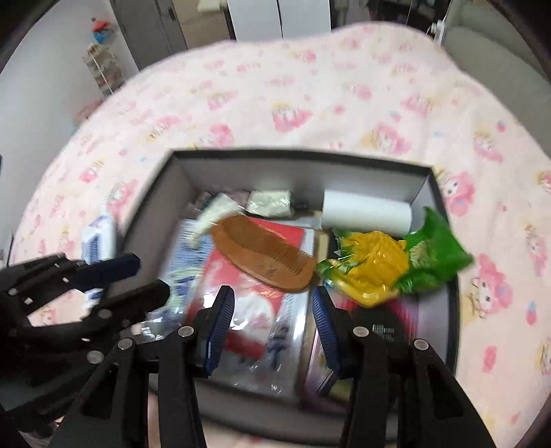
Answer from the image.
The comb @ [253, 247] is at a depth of 224 millimetres.
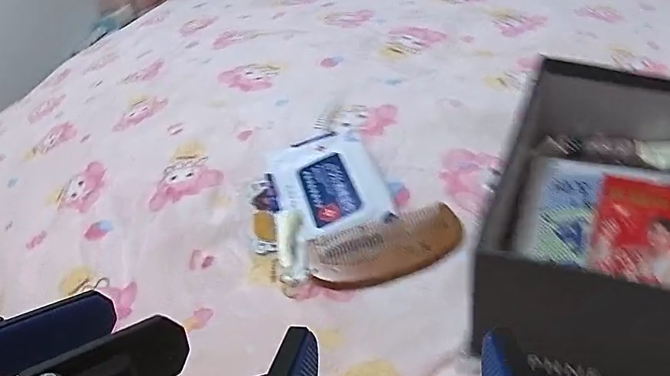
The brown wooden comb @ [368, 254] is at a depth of 360 millimetres.
